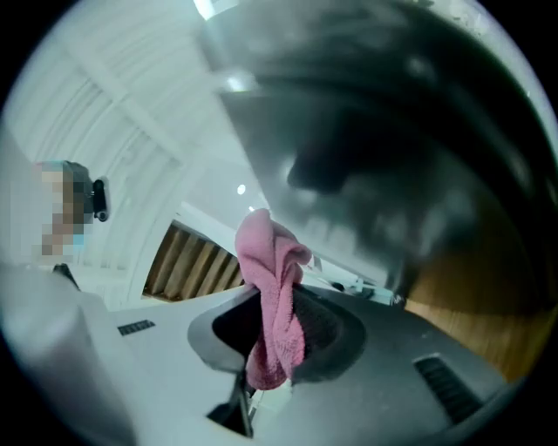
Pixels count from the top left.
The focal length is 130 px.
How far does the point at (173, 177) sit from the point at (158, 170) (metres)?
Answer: approximately 0.257 m
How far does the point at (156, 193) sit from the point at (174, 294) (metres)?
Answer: approximately 1.653 m
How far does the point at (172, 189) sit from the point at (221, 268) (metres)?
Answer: approximately 1.586 m
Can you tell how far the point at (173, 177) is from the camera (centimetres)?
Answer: approximately 122.4 cm
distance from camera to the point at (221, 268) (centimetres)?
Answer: approximately 223.1 cm
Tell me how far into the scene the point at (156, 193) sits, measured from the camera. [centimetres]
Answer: approximately 119.6 cm
